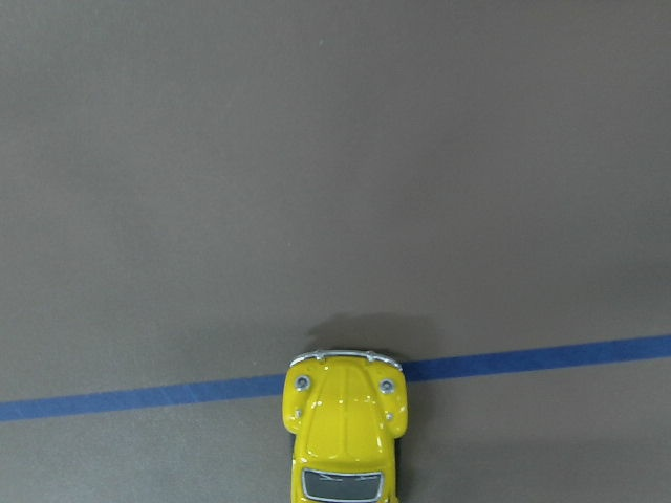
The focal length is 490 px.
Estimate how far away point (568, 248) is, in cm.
17.9
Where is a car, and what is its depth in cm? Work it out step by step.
Location: (346, 395)
Endpoints: (284, 426), (406, 426)
Size in pixels = 406 - 284 = 122 px
Physical size ~ 4.5 cm
Distance from the camera = focal length * physical size / size in pixels = 490 * 4.5 / 122 = 18.1 cm
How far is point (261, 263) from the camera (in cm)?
19.0
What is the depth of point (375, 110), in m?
0.166
